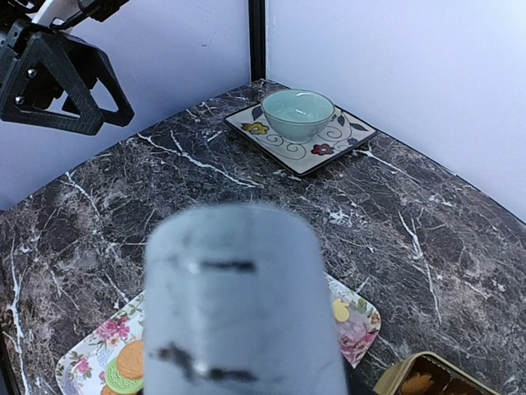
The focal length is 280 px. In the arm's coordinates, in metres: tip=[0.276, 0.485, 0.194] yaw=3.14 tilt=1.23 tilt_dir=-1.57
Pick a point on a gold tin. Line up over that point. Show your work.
Gold tin: pixel (386, 384)
Going straight down, the gripper lands at: (256, 390)
Gap right in the image ≈ 0.046 m
Gap up in the image ≈ -0.021 m (as if seen from straight overhead; perspective puts the point's pixel above the landing spot)
Image right, in the arm's axes = (cos(yaw), sin(yaw)) = (cos(3.14), sin(3.14)) = (-1.000, 0.002)
Image up, in the arm's axes = (-sin(yaw), cos(yaw)) = (-0.002, -1.000)
Move = gap right * image right + gap up * image up = 0.046 * (-1.000, 0.002) + (-0.021) * (-0.002, -1.000) = (-0.046, 0.021) m
New position = tip + move = (0.276, 0.485) + (-0.046, 0.021) = (0.230, 0.506) m
Distance to move = sqrt((-0.046)^2 + 0.021^2) = 0.051 m
Lined up already (within 0.02 m)? 0.051 >= 0.02, so no
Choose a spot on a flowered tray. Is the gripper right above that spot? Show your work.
Flowered tray: pixel (79, 372)
Going straight down, the gripper lands at: (256, 390)
Gap right in the image ≈ -0.049 m
Gap up in the image ≈ -0.023 m (as if seen from straight overhead; perspective puts the point's pixel above the landing spot)
Image right, in the arm's axes = (cos(yaw), sin(yaw)) = (cos(3.14), sin(3.14)) = (-1.000, 0.002)
Image up, in the arm's axes = (-sin(yaw), cos(yaw)) = (-0.002, -1.000)
Move = gap right * image right + gap up * image up = -0.049 * (-1.000, 0.002) + (-0.023) * (-0.002, -1.000) = (0.049, 0.023) m
New position = tip + move = (0.276, 0.485) + (0.049, 0.023) = (0.325, 0.508) m
Distance to move = sqrt(0.049^2 + 0.023^2) = 0.054 m
Lined up (within 0.02 m)? 0.054 >= 0.02, so no
